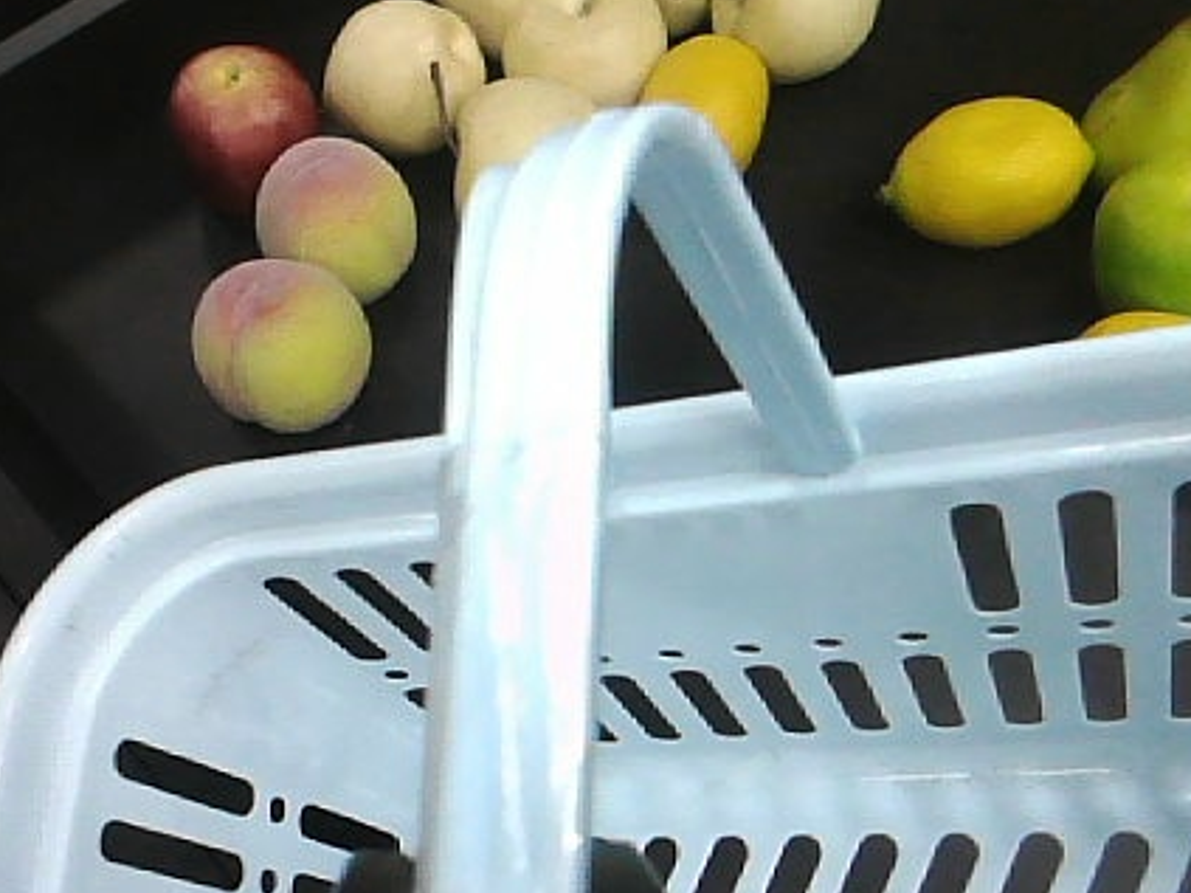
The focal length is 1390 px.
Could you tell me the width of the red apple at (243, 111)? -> 6.7 cm
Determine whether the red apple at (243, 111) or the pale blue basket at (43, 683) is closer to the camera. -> the pale blue basket
